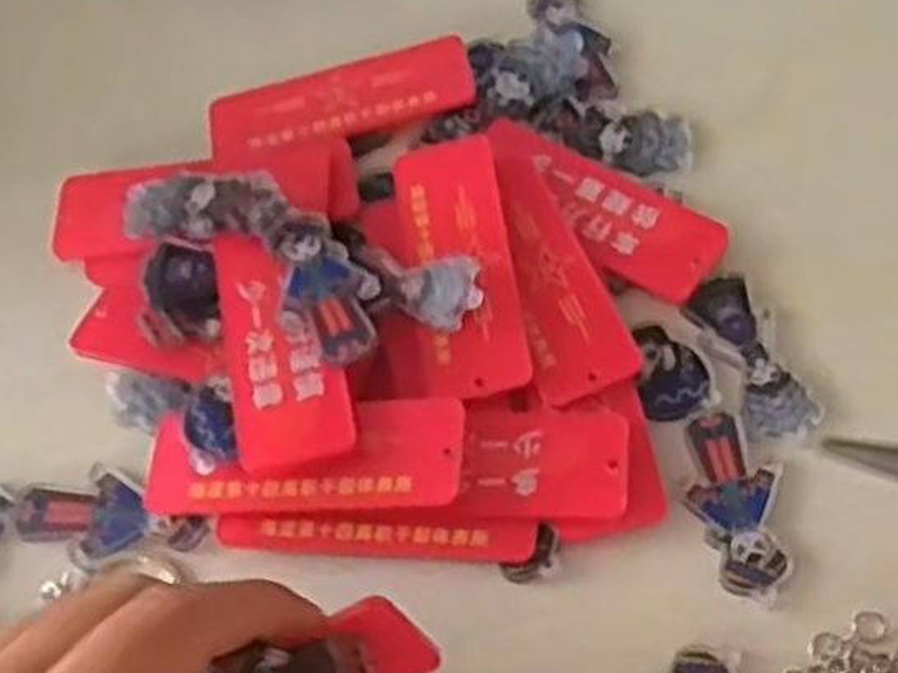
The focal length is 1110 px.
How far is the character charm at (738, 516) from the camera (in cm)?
29.0
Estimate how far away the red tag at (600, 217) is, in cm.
32.8
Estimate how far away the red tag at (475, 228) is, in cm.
31.6
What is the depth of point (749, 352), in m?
0.306
